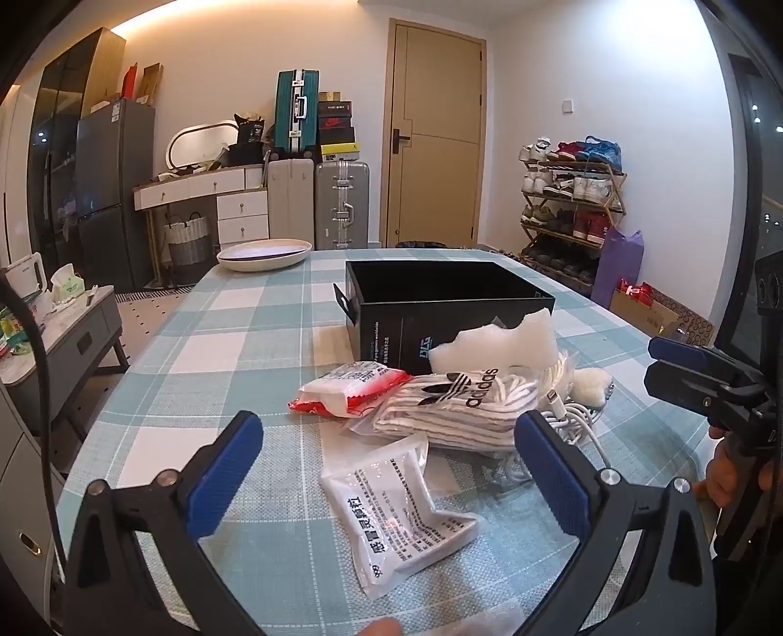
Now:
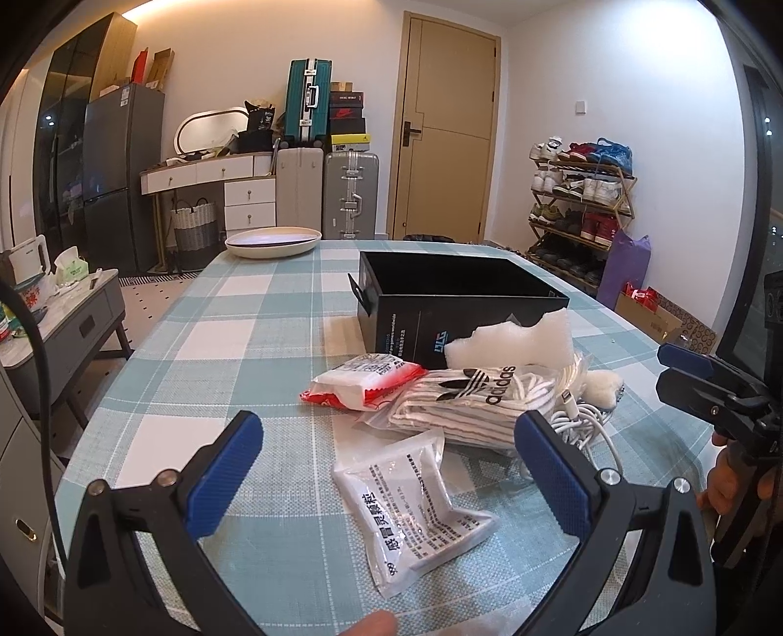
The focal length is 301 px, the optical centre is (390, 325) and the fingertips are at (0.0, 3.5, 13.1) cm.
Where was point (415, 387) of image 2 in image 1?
[399, 392]
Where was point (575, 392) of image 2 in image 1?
[562, 392]
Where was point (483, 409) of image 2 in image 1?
[464, 412]
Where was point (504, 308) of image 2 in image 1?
[489, 312]
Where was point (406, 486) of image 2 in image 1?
[390, 490]
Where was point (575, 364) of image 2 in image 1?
[560, 364]
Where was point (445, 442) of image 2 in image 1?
[429, 446]
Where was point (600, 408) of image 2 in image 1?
[589, 407]
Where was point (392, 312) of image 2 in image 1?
[375, 320]
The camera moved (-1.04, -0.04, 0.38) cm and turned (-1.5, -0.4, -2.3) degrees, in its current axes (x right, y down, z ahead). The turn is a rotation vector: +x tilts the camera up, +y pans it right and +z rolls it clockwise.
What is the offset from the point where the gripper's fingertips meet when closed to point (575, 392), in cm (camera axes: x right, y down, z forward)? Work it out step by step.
Match in image 1: (562, 392)
Lens distortion: too large to triangulate
Estimated depth ≈ 17.4 cm
Right of the camera ≈ 12.7 cm
Down from the camera ≈ 4.6 cm
Offset = (right, down, depth) - fingertips = (12.7, 4.6, 17.4) - (0.0, 3.5, 13.1) = (12.7, 1.1, 4.3) cm
Between the fingers? no
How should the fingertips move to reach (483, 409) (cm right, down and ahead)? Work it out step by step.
Match in image 1: (464, 412)
Lens distortion: too large to triangulate
Estimated depth ≈ 14.6 cm
Right of the camera ≈ 4.8 cm
Down from the camera ≈ 4.3 cm
Offset = (right, down, depth) - fingertips = (4.8, 4.3, 14.6) - (0.0, 3.5, 13.1) = (4.8, 0.8, 1.5) cm
Between the fingers? maybe
